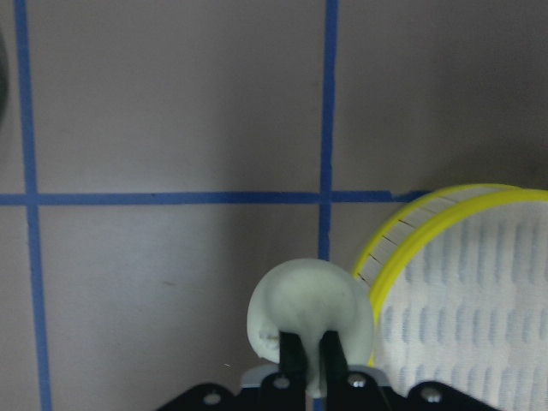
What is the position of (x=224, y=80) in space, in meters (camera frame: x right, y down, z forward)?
(-0.042, -0.099, 0.316)

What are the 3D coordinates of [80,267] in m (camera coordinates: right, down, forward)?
(-0.166, 0.053, 0.333)

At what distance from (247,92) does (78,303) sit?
0.228 m

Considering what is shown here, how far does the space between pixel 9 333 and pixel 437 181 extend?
1.266 ft

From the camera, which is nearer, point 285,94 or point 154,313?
point 285,94

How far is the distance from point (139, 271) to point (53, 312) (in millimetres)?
82

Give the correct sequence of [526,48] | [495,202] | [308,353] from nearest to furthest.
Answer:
1. [308,353]
2. [495,202]
3. [526,48]

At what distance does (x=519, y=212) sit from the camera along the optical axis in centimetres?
30.4

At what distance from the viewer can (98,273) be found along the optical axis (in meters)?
0.334

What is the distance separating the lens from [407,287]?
310mm

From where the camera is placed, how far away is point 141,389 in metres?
0.348

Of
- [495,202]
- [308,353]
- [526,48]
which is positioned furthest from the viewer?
[526,48]

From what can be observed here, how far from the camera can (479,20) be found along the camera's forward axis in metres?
0.314

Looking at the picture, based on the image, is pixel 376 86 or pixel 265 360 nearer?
pixel 376 86

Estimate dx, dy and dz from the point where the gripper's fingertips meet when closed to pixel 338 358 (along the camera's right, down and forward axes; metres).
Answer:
(0.008, -0.008, -0.030)

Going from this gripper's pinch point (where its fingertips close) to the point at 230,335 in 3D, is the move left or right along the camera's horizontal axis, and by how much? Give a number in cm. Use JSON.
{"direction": "left", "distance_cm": 5.3}

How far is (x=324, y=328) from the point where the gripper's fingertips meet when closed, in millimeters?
11

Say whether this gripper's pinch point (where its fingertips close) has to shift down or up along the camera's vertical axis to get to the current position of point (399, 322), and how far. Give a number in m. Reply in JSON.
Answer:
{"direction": "down", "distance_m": 0.034}

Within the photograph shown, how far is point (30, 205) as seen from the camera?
0.325 m

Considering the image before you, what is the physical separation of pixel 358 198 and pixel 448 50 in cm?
13.7

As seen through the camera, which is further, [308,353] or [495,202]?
[495,202]

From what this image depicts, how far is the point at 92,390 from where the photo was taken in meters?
0.347

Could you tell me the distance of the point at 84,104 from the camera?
12.42 inches

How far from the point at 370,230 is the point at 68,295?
262 millimetres

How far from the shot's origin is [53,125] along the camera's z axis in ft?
1.040

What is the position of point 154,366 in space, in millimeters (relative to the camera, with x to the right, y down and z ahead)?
(-108, 142, 346)

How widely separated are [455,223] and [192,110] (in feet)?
0.740
